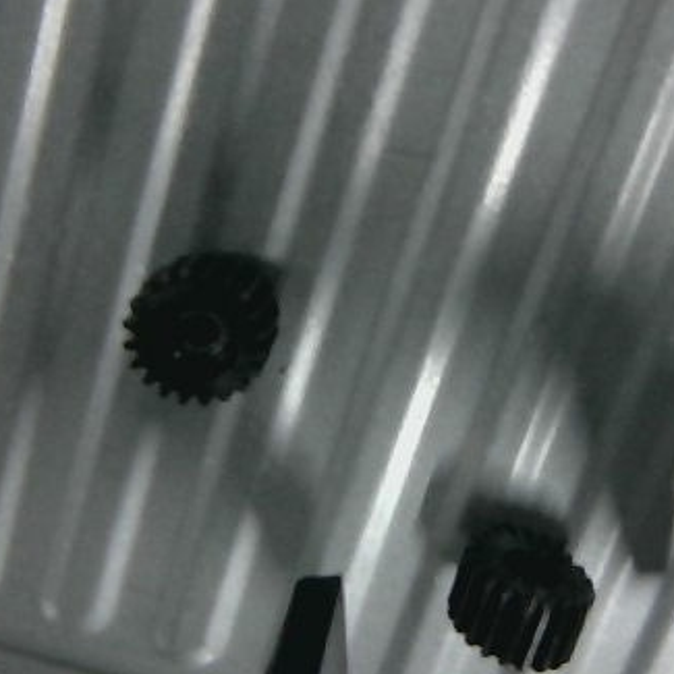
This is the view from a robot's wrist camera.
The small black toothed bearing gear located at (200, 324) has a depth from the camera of 14.2 centimeters.
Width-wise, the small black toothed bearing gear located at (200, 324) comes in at 2.2 centimeters.
